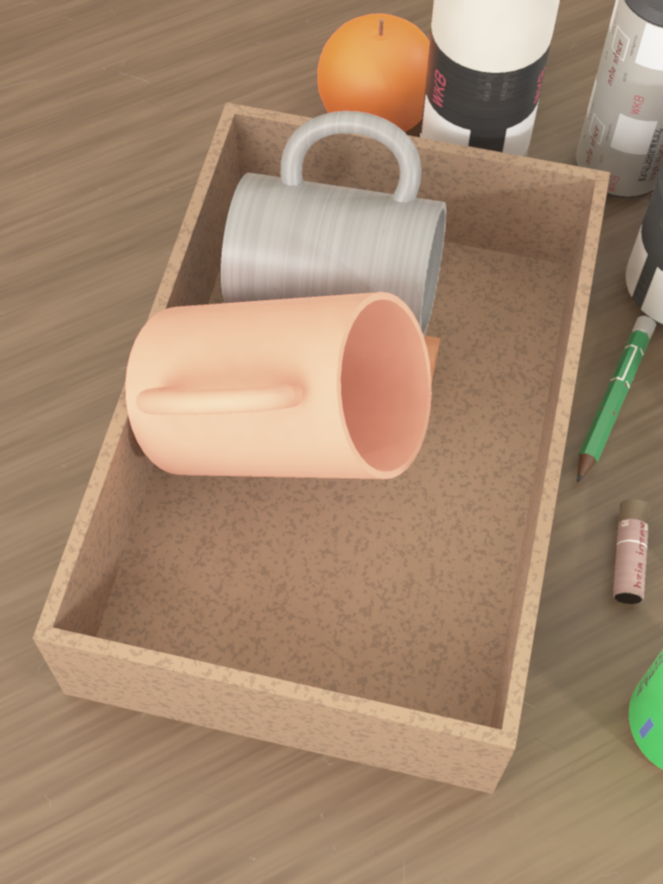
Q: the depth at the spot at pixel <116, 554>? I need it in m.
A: 0.609 meters
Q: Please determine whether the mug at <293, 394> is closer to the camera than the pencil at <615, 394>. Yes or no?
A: yes
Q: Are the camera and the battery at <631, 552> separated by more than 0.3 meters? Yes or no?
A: yes
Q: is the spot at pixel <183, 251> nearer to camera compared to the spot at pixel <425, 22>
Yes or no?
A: yes
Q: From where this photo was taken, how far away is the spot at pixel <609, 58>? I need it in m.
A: 0.661 meters
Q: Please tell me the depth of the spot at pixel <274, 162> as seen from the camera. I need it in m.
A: 0.689 meters
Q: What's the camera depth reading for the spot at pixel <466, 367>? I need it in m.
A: 0.675 meters
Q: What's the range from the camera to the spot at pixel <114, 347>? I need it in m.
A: 0.682 meters
